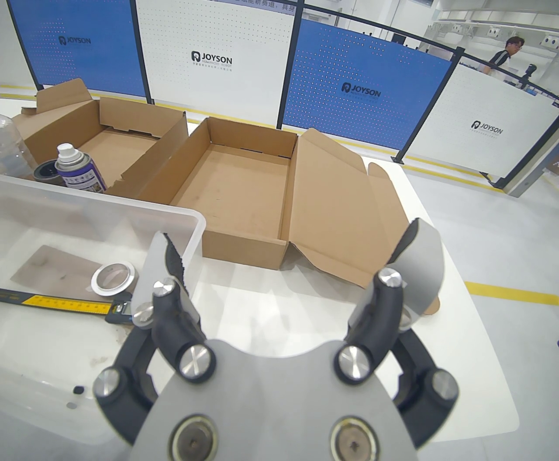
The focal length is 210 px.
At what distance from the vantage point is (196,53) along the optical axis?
1944mm

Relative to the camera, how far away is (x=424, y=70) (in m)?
1.82

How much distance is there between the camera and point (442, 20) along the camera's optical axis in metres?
2.18

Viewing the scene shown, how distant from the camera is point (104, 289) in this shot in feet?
0.77

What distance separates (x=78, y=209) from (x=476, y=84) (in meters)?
2.94

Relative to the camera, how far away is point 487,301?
1.27m

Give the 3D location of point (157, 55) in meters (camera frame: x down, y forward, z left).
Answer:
(-1.672, 1.978, 1.232)

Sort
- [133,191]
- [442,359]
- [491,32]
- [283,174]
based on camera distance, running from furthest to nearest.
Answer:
[491,32]
[283,174]
[133,191]
[442,359]

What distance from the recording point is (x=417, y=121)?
2163 mm

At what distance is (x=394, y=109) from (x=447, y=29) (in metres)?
1.35

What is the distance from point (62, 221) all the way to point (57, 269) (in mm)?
64

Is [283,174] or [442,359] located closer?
[442,359]

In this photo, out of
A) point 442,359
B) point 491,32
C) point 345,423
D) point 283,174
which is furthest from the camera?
point 491,32

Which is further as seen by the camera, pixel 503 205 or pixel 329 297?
pixel 503 205

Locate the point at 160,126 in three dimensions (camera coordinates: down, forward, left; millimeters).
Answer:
(-218, 467, 272)

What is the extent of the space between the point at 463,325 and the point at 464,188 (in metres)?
2.69

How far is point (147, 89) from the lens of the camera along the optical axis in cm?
221.7

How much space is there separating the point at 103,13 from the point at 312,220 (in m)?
2.95

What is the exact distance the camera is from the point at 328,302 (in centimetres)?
29.2

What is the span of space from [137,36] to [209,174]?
253.7 centimetres

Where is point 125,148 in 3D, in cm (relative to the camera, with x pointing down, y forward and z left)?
(-16.2, 44.3, 33.7)

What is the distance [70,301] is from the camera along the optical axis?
0.23 m

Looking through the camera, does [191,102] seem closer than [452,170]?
Yes
